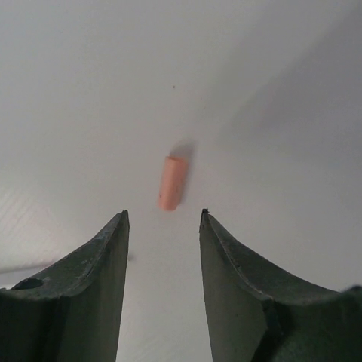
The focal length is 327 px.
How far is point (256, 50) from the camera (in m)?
0.17
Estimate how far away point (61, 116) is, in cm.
19.9
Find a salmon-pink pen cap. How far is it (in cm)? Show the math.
Location: (171, 183)
Edges: (168, 210), (177, 157)
Size in the image = √((177 - 168)² + (210 - 157)²) = 54 px
Physical size ≈ 3.2 cm
Distance = focal length × physical size / size in the image = 327 × 3.2 / 54 = 19.4 cm
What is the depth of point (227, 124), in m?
0.18
